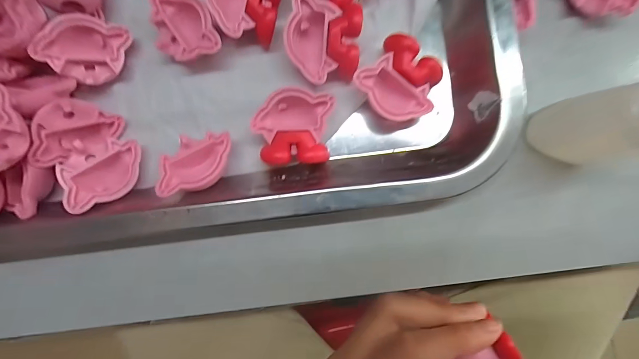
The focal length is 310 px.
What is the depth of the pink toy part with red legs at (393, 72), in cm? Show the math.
Endpoints: (379, 59), (431, 110)
Real span ≈ 3.4 cm
Span in pixels = sqrt((431 - 379)^2 + (110 - 59)^2) = 73 px
Depth = focal length * real span / span in pixels = 310 * 3.4 / 73 = 14.4 cm
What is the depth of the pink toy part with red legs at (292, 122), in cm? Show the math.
Endpoints: (250, 126), (324, 126)
Real span ≈ 3.4 cm
Span in pixels = 324 - 250 = 74 px
Depth = focal length * real span / span in pixels = 310 * 3.4 / 74 = 14.2 cm
